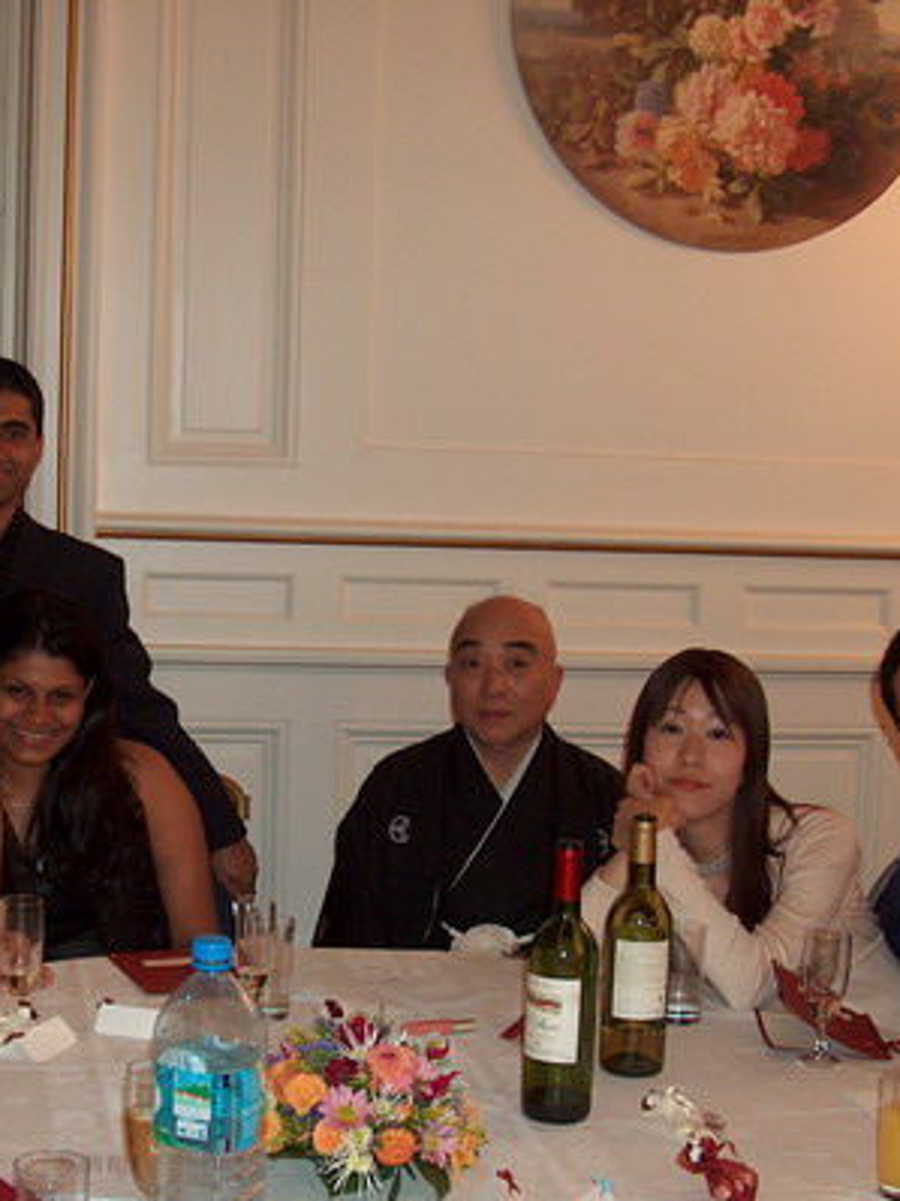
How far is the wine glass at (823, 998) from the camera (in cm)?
230.9
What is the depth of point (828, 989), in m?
2.280
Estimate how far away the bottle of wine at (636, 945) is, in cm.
225.5
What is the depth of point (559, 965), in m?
2.045
